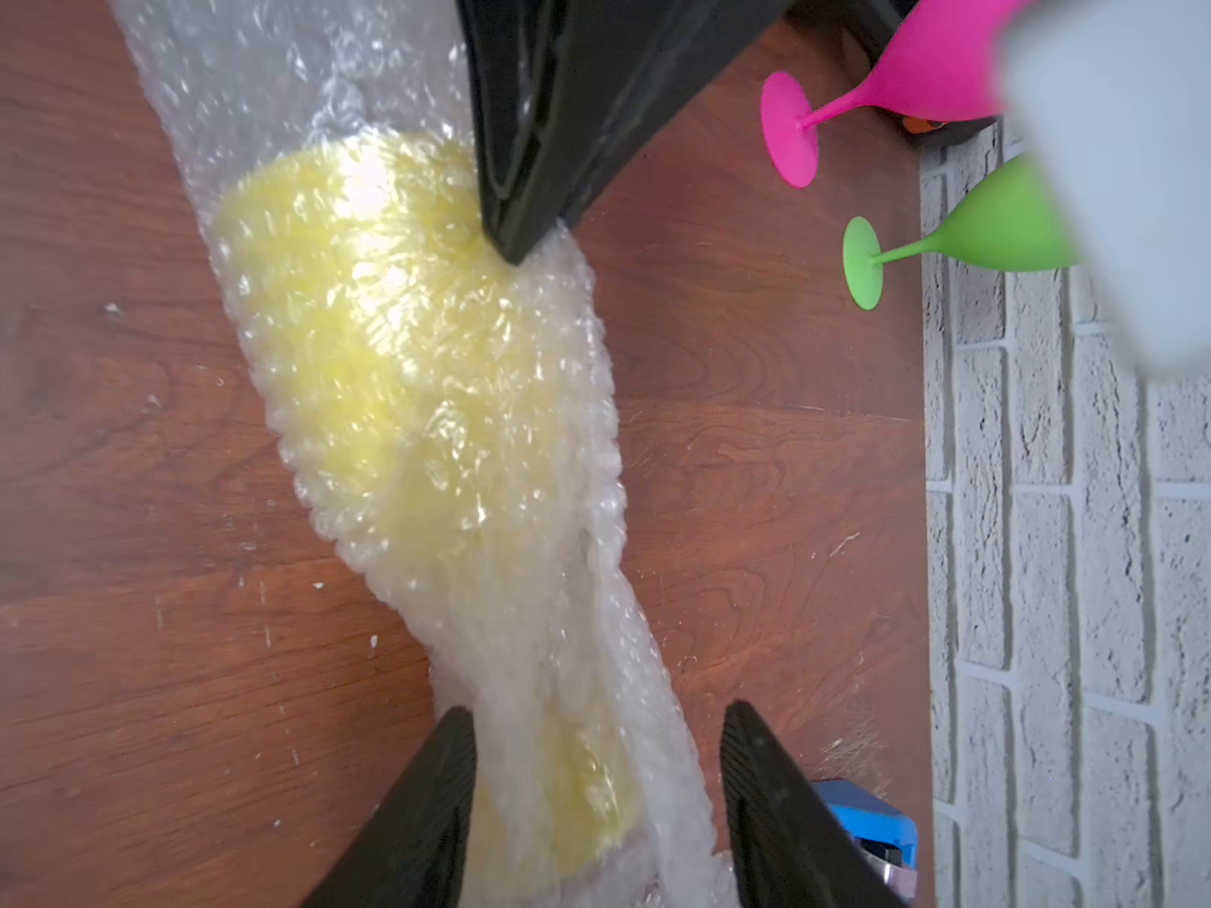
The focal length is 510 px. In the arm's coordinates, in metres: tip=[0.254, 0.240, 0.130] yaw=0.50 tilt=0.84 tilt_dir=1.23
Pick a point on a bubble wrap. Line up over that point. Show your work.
Bubble wrap: pixel (429, 361)
Spot straight below the gripper: (635, 742)
Offset right in the picture ≈ -0.027 m
Offset up in the picture ≈ 0.070 m
Picture right, in the arm's axes = (cos(yaw), sin(yaw)) = (cos(0.50), sin(0.50)) = (0.878, 0.479)
Picture up, in the arm's axes = (-sin(yaw), cos(yaw)) = (-0.479, 0.878)
Move = offset right · picture right + offset up · picture up = -0.027 · (0.878, 0.479) + 0.070 · (-0.479, 0.878) = (-0.057, 0.049) m
New position = tip + move = (0.254, 0.240) + (-0.057, 0.049) = (0.197, 0.289) m
Distance to move = √((-0.057)² + 0.049²) = 0.075 m
Lined up to begin with (within 0.02 m)? 0.075 ≥ 0.02, so no
